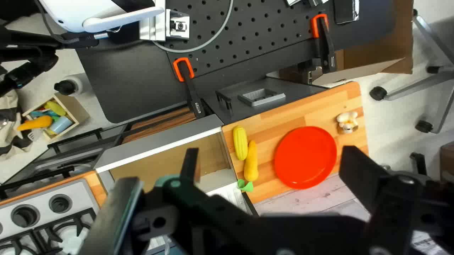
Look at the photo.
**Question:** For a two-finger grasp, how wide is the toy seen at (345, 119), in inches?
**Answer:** approx. 1.8 inches

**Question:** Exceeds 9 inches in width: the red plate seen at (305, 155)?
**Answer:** no

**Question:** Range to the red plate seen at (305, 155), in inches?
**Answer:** approx. 28.5 inches

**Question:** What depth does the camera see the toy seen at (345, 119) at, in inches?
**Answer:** approx. 27.6 inches

